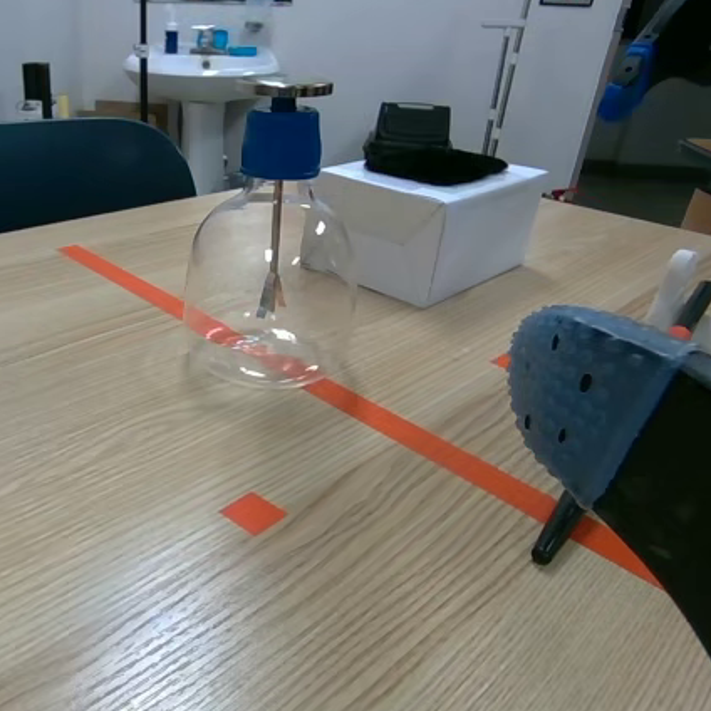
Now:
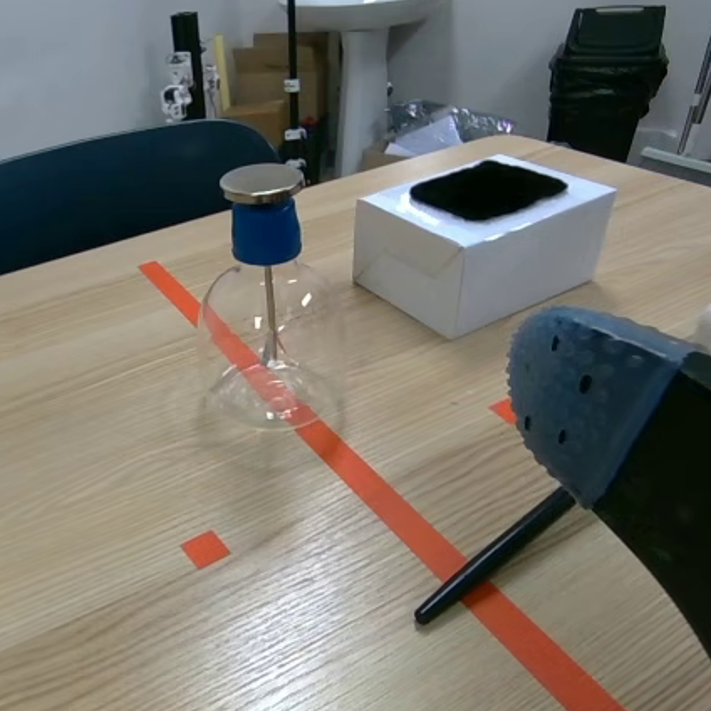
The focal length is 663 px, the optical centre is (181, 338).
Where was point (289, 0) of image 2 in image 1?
[141, 61]
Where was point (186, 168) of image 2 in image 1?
[92, 163]
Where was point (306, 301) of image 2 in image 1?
[320, 229]
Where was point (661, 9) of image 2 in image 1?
[447, 109]
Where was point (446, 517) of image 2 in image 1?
[506, 458]
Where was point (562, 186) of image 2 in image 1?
[504, 165]
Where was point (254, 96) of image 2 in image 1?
hidden
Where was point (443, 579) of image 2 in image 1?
[539, 518]
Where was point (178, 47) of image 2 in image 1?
[29, 96]
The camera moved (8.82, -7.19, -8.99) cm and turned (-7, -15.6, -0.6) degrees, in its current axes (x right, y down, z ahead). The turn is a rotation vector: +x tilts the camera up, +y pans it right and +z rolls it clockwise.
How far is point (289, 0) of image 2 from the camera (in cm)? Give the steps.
In image 1: (141, 61)
Lens distortion: small
Corrected for the turn = (141, 61) rotated by (7, 15.6, 0.6) degrees = (331, -47)
Parallax in y = -47 - 0 = -47 px
Pixels from centre = -47 - 338 = -385 px
Depth = (focal length · move down - pixels from centre · move ahead) / parallax = (663 · (-7.19) - (-385) · (-8.99)) / (-47) = (-4766.97 - 3461.15) / (-47) = -8228.12 / (-47) = 175.1 cm
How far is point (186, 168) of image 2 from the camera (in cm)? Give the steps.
In image 1: (92, 163)
Lens distortion: small
Corrected for the turn = (92, 163) rotated by (7, 15.6, 0.6) degrees = (276, 72)
Parallax in y = 72 - 168 = -96 px
Pixels from centre = 72 - 338 = -266 px
Depth = (focal length · move down - pixels from centre · move ahead) / parallax = (663 · (-7.19) - (-266) · (-8.99)) / (-96) = (-4766.97 - 2391.34) / (-96) = -7158.31 / (-96) = 74.6 cm
